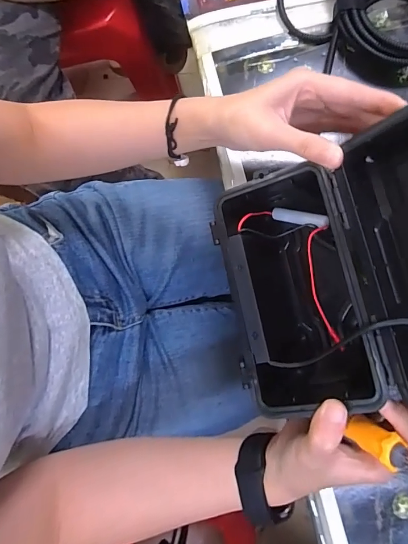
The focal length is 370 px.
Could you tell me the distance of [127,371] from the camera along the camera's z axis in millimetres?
474

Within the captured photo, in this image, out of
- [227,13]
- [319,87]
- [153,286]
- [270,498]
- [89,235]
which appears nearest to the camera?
[319,87]

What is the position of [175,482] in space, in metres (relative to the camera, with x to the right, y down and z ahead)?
(-0.018, 0.164, 0.348)

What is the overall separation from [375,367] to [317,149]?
152 mm

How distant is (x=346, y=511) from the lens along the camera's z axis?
361mm

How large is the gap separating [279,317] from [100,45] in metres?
0.638

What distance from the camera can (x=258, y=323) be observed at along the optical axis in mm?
296

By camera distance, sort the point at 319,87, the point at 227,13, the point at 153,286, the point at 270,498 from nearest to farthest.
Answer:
1. the point at 319,87
2. the point at 270,498
3. the point at 227,13
4. the point at 153,286

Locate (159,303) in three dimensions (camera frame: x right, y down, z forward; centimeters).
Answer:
(-5.5, 3.3, 55.1)

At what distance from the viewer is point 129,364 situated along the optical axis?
47.5cm

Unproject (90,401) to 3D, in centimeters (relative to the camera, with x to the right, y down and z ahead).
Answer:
(-11.5, 12.7, 44.8)

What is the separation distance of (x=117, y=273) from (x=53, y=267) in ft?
0.292

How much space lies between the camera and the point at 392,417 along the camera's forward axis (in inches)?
10.06

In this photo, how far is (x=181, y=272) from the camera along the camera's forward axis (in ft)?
1.700

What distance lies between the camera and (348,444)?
295 millimetres

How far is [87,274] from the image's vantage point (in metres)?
0.452

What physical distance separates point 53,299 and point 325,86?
1.058ft

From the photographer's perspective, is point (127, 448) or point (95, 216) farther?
point (95, 216)

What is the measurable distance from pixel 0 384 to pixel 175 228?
0.271m

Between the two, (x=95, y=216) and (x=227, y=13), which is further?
(x=95, y=216)

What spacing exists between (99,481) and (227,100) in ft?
1.101

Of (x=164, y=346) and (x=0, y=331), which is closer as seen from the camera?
(x=0, y=331)

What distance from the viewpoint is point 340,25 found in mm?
334
